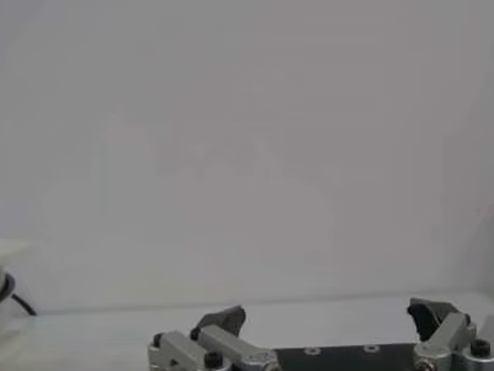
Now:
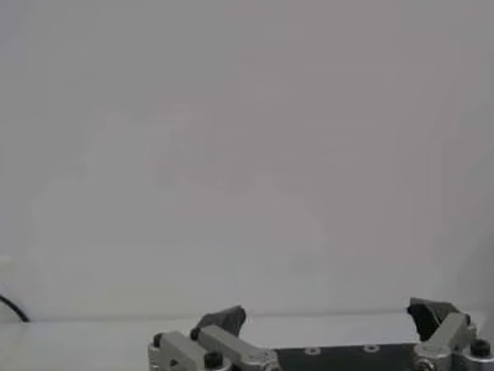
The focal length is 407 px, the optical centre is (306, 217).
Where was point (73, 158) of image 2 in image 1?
[74, 151]
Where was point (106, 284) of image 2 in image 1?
[111, 276]
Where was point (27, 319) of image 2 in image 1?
[34, 313]
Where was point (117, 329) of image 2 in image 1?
[124, 320]
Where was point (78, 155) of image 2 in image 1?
[79, 149]
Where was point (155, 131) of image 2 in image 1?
[156, 122]
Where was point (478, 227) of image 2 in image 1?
[476, 210]
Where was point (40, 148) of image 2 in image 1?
[40, 142]
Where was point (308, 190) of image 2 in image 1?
[309, 177]
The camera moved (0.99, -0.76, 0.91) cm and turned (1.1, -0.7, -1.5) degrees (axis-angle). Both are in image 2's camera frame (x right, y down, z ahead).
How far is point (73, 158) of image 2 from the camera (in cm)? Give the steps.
Match in image 1: (74, 151)
Lens distortion: small
Corrected for the turn = (74, 151) rotated by (-1.1, 0.7, 1.5) degrees = (83, 153)
Parallax in x = 83 - 73 = 10 px
Pixels from centre = 83 - 306 = -223 px
Depth = (focal length · move right - pixels from centre · move ahead) / parallax = (407 · 0.99 - (-223) · 0.91) / 10 = (402.93 - (-202.93)) / 10 = 605.86 / 10 = 60.6 cm
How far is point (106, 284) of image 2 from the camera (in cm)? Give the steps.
Match in image 1: (111, 276)
Lens distortion: small
Corrected for the turn = (111, 276) rotated by (-1.1, 0.7, 1.5) degrees = (115, 279)
Parallax in x = 115 - 106 = 9 px, too small to triangulate
Depth ≈ 63.4 cm
